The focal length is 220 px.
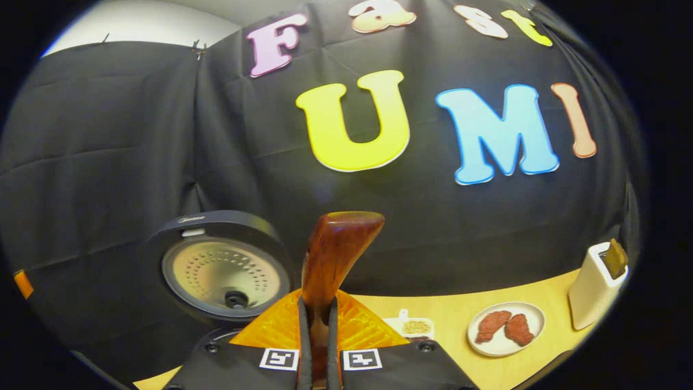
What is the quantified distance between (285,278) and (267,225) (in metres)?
0.09

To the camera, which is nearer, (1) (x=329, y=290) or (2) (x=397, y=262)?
(1) (x=329, y=290)

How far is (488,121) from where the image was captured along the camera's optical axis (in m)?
0.50

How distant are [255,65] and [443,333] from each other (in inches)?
46.15

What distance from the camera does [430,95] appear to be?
54.9 cm

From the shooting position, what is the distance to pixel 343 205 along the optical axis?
66.3 cm

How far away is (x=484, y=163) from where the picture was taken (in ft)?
1.72

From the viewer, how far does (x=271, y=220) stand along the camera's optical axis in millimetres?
731

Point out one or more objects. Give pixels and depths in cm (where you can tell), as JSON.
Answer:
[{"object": "small dish", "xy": [417, 326], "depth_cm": 42.2}, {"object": "white chopstick holder", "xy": [593, 283]}]

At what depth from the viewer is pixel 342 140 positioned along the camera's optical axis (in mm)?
629

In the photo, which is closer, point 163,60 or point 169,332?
point 169,332

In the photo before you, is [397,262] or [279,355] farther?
[397,262]

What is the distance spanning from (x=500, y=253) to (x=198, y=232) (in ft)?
2.44

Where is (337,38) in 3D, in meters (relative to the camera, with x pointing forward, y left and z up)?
(0.592, 0.006, 0.633)

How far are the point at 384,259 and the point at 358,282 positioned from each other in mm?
135

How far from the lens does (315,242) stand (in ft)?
0.31

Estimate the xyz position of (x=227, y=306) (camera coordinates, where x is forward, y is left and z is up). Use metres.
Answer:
(0.282, 0.192, -0.214)

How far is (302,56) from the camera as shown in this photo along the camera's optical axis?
63.2 centimetres
